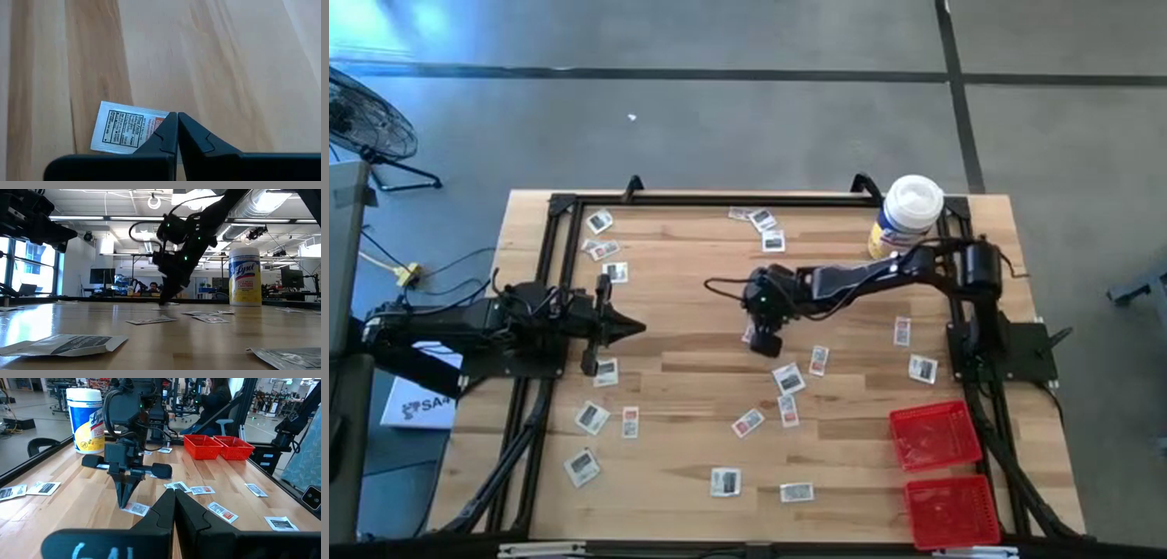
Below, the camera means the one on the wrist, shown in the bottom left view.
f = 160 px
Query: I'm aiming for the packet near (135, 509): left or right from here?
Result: Left for the packet near (135, 509).
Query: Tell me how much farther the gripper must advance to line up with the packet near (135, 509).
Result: Approx. 200 mm.
